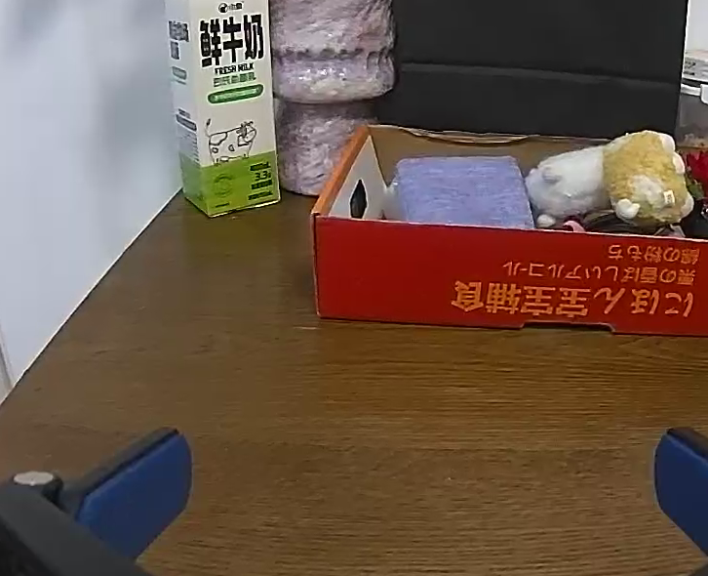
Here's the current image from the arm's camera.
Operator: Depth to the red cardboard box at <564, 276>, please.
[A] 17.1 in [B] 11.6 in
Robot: A
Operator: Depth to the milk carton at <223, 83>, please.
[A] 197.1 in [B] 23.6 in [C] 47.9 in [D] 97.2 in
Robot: B
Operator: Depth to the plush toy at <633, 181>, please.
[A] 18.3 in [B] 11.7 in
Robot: A
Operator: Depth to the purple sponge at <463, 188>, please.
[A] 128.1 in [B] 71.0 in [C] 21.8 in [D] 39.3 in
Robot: C
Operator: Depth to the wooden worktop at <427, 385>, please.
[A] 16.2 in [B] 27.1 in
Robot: A
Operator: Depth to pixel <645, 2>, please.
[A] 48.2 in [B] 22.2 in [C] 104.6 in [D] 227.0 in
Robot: B
